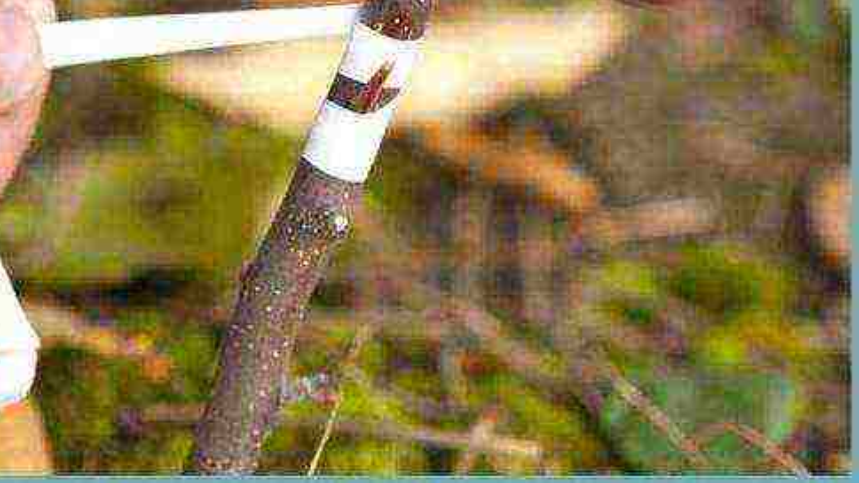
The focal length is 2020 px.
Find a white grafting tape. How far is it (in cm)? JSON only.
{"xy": [185, 31], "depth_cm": 26.2}
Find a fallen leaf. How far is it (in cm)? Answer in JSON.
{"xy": [435, 84], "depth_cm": 41.6}
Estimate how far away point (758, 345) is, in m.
0.388
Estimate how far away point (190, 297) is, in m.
0.368
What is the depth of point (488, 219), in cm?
43.4
